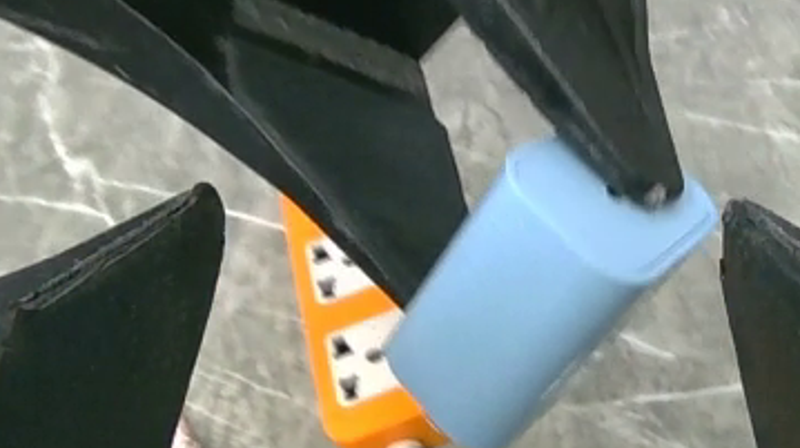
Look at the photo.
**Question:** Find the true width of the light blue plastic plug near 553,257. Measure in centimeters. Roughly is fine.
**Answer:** ~3 cm

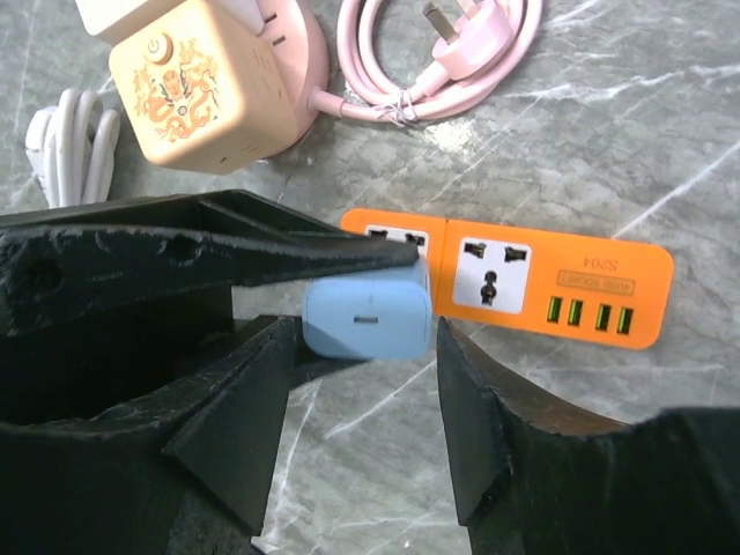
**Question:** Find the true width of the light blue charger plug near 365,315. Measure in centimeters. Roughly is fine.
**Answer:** ~3 cm

